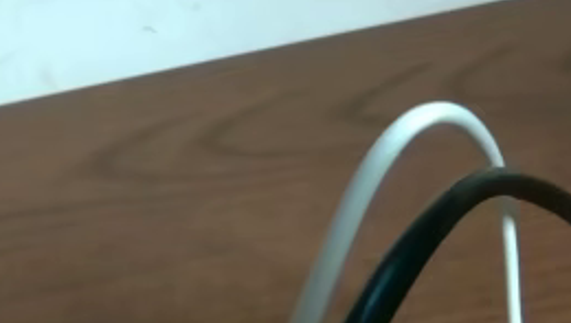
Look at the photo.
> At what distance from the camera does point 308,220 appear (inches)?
19.4 in
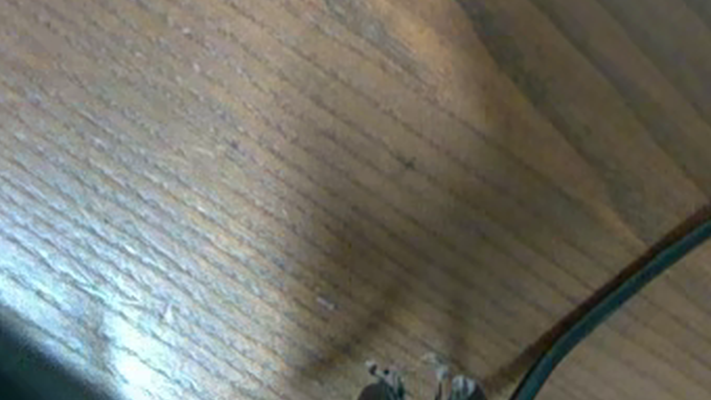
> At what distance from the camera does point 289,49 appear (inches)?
6.0 in
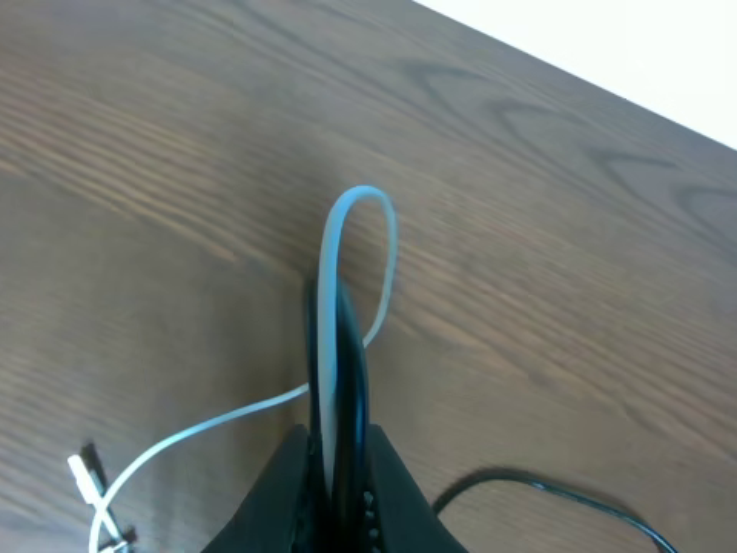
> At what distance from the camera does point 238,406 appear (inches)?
11.8 in
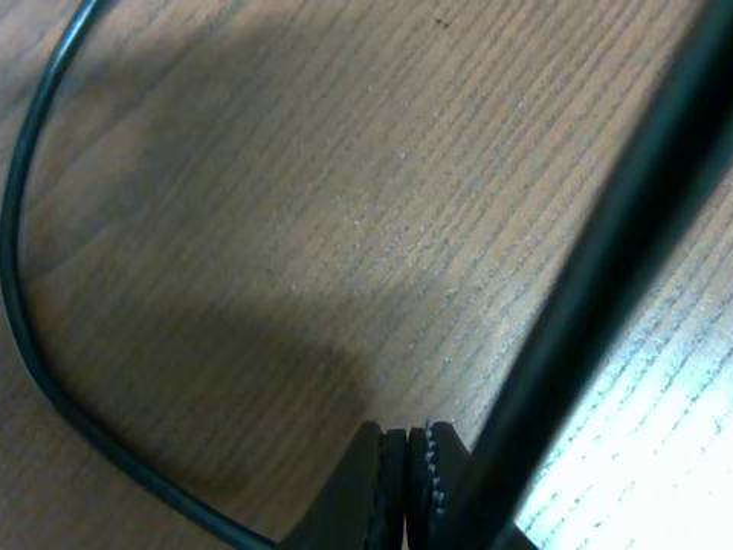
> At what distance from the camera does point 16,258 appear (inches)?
5.5 in
